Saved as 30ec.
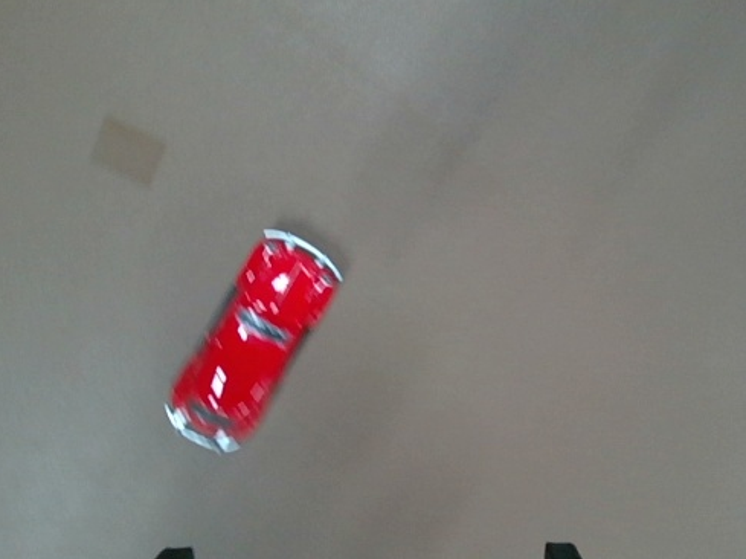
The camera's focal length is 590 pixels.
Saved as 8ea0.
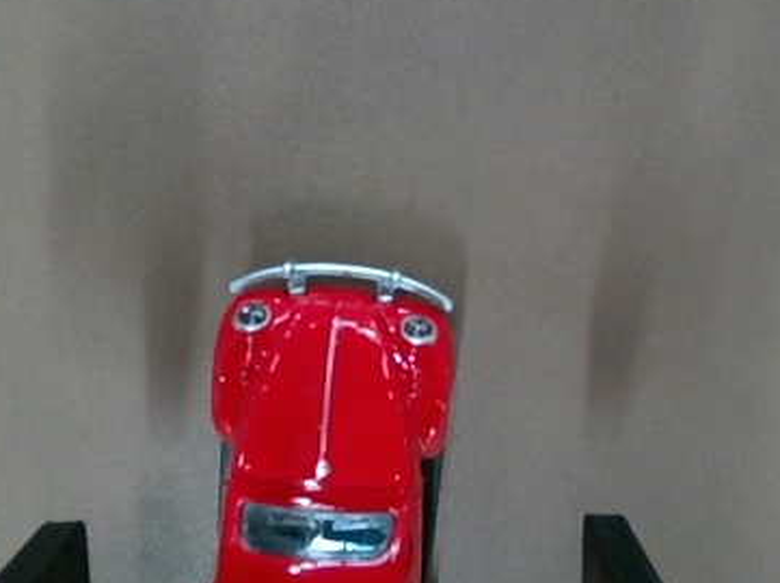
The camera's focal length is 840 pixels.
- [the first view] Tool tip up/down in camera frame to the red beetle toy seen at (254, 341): Up.
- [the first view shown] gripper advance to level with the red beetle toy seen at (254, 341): 12.5 cm.
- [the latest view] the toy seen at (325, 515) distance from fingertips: 2.7 cm.
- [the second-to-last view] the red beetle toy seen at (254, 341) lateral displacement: Left: 6.5 cm.
